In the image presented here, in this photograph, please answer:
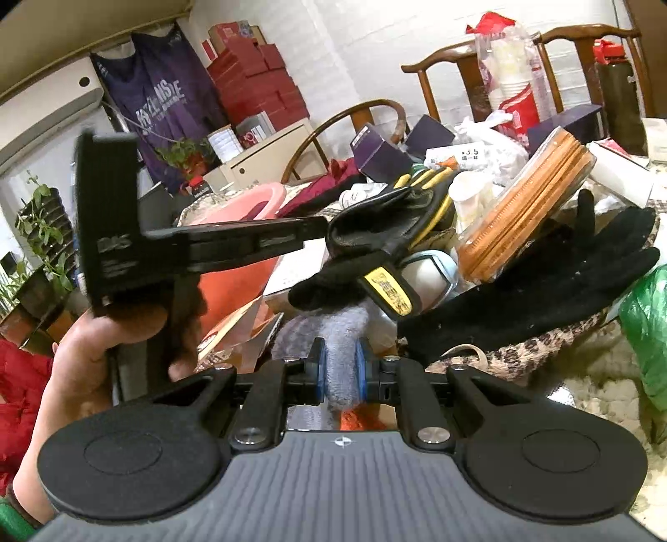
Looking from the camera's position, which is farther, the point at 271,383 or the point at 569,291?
the point at 569,291

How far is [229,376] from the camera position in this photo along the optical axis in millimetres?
83

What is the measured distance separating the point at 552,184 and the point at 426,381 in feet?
0.482

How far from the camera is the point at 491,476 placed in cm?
4.1

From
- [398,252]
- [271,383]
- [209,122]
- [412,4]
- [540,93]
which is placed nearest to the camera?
[271,383]

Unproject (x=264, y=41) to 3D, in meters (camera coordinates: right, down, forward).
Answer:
(-0.459, -1.324, 1.412)

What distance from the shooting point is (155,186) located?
1350mm

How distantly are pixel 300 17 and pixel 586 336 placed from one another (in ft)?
5.929

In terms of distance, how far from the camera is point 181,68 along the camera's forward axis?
1.488 m

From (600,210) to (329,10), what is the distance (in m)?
1.608

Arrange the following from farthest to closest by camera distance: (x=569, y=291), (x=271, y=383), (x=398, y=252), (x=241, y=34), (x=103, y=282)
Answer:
(x=241, y=34) > (x=398, y=252) > (x=569, y=291) > (x=103, y=282) > (x=271, y=383)

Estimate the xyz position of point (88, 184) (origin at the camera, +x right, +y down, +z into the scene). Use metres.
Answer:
(-0.108, -0.036, 0.096)

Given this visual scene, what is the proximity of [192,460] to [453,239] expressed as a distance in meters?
0.235

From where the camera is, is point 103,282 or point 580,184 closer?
point 103,282

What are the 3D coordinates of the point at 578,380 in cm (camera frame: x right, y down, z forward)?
(14.3, 6.7, 14.2)

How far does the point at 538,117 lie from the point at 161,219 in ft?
4.989

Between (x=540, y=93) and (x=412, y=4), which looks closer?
(x=540, y=93)

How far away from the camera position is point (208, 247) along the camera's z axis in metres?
0.139

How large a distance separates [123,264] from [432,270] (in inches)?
7.99

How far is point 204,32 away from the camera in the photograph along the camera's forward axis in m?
1.500

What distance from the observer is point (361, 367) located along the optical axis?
10.1 centimetres

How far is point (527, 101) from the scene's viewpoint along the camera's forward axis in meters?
0.361

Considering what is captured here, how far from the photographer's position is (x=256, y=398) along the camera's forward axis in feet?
0.230
